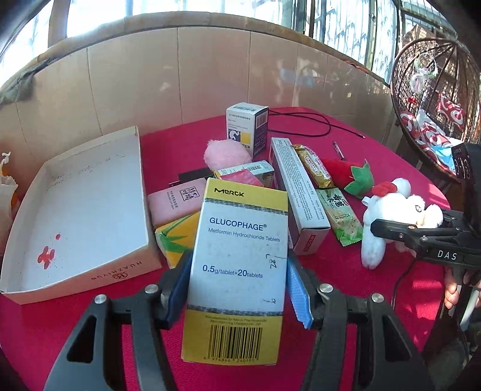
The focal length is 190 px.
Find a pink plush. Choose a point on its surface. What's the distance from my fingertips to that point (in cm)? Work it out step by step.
Where the fingertips would meet: at (238, 252), depth ≈ 13.1 cm
Pink plush: at (222, 154), depth ≈ 23.0 cm
Forward = object depth − fingertip depth = 23.0 − 13.1 = 9.9 cm
Right of the fingertips ≈ -2.0 cm
Down from the fingertips ≈ -9.8 cm
Straight-line distance = √(forward² + right² + down²) = √(9.9² + (-2.0)² + (-9.8)²) = 14.1 cm
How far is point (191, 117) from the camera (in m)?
0.414
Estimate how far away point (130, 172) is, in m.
0.260
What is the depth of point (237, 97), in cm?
44.8
